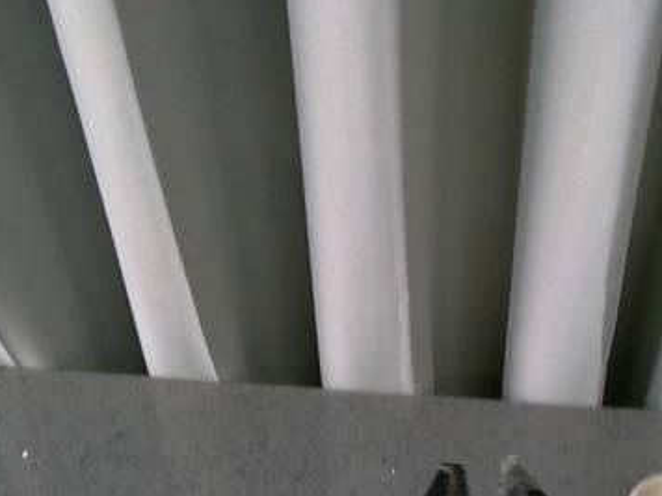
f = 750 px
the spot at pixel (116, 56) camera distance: 40.9 cm.
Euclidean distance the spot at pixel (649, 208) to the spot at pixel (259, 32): 25.7 cm.
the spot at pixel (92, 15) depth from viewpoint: 40.2 cm.
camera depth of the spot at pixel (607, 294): 44.7 cm.
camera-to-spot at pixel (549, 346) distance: 48.0 cm.
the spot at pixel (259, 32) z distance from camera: 44.3 cm.
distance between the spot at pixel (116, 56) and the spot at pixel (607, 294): 31.1 cm.
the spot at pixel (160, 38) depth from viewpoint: 41.4 cm.
